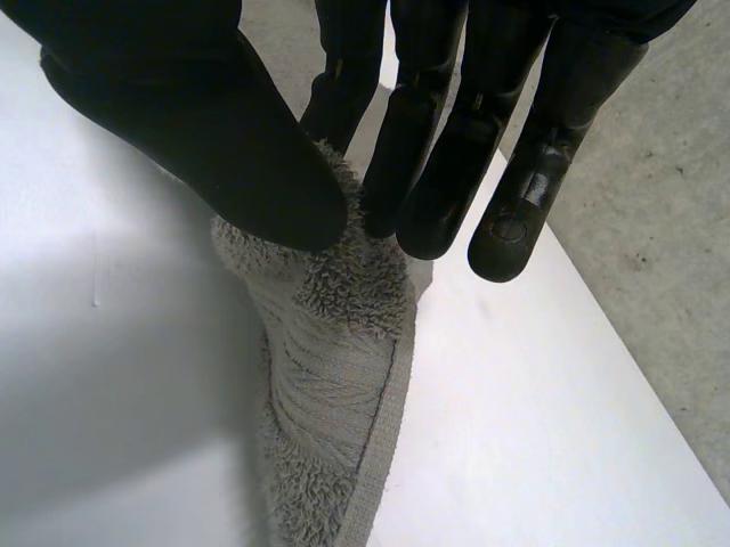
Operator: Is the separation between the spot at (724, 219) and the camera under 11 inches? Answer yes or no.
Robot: No.
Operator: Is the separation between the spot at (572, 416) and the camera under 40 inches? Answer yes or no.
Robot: Yes.
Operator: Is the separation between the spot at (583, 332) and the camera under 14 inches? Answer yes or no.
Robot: No.
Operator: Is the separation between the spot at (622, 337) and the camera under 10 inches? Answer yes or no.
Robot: No.
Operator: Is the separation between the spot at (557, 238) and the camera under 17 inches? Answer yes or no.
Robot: No.
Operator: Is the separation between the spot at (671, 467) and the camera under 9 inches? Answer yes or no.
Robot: No.
